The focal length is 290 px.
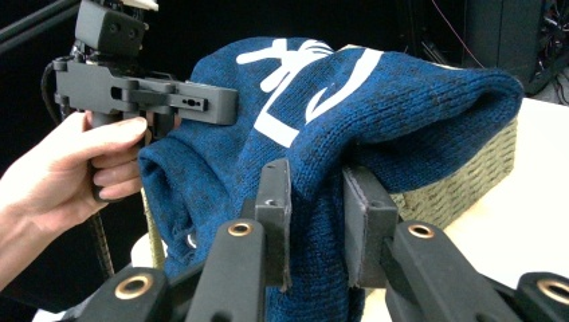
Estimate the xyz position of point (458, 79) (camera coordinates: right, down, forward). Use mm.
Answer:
(50, -23, 83)

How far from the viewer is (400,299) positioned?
67 millimetres

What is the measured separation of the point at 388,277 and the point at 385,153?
42mm

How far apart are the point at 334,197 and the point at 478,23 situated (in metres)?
1.460

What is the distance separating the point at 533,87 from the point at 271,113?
1.527m

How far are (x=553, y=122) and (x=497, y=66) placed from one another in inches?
42.86

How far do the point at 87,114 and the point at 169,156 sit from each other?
8.5cm

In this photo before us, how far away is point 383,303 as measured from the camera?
289mm

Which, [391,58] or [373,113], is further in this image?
[391,58]

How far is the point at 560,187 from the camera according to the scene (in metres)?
0.303

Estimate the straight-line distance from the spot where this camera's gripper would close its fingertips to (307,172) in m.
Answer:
0.026

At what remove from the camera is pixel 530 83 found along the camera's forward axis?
1.180 m

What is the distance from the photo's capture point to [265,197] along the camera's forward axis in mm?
75

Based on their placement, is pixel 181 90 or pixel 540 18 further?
pixel 540 18

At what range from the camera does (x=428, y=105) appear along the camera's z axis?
3.18 inches

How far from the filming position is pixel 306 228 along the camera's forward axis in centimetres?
8.8

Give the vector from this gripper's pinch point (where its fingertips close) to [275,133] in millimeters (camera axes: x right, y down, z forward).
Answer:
(-12, -18, 15)

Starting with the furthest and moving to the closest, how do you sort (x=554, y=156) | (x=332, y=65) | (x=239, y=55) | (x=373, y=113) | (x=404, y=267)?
(x=554, y=156) > (x=239, y=55) > (x=332, y=65) > (x=373, y=113) > (x=404, y=267)

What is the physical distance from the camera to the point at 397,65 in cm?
10.1

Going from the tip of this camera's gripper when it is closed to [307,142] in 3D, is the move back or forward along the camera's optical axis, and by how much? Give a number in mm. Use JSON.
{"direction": "back", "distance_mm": 24}

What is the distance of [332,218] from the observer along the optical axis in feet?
0.295

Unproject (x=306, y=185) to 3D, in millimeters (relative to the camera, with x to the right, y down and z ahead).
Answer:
(7, 7, 86)

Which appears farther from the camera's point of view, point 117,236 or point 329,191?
point 117,236

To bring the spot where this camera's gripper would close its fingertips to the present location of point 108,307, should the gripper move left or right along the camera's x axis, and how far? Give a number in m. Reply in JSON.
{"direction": "left", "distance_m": 0.039}

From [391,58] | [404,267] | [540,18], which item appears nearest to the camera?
[404,267]

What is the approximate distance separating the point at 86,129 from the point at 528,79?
1499mm

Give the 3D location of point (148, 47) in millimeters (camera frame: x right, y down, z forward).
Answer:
(-421, -352, 900)
